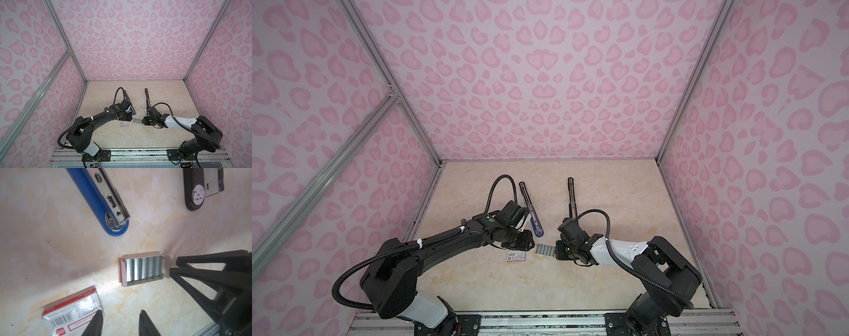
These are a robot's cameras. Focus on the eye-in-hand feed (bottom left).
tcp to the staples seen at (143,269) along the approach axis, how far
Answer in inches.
3.1
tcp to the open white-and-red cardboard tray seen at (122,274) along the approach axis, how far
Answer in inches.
2.6
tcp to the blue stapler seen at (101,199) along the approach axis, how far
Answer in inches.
2.5
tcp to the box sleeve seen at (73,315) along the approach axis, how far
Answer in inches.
1.1
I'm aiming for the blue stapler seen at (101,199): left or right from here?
left
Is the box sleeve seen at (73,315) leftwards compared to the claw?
Yep
